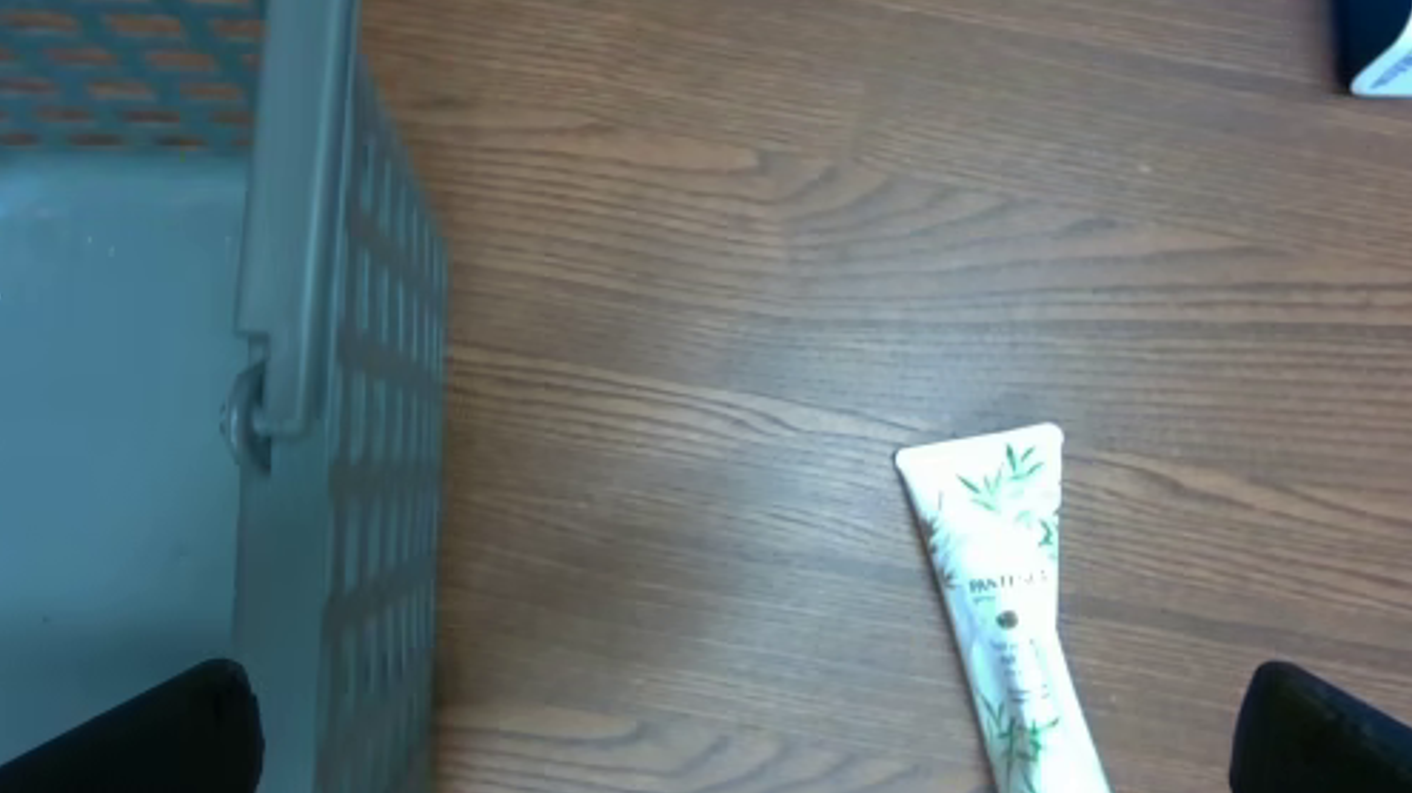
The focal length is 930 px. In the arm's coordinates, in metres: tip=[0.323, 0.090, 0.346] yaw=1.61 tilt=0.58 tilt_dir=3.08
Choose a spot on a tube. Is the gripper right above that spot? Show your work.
Tube: pixel (985, 483)
Going straight down, the gripper lands at: (677, 543)
Error right in the picture ≈ 0.142 m
Error up in the picture ≈ 0.030 m
Picture right, in the arm's axes = (cos(yaw), sin(yaw)) = (cos(1.61), sin(1.61)) = (-0.039, 0.999)
Picture up, in the arm's axes = (-sin(yaw), cos(yaw)) = (-0.999, -0.039)
Move = error right · picture right + error up · picture up = 0.142 · (-0.039, 0.999) + 0.030 · (-0.999, -0.039) = (-0.036, 0.141) m
Target = tip + move = (0.323, 0.090) + (-0.036, 0.141) = (0.287, 0.231) m
Distance to move = √((-0.036)² + 0.141²) = 0.146 m
Lined up (within 0.02 m)? 0.146 ≥ 0.02, so no
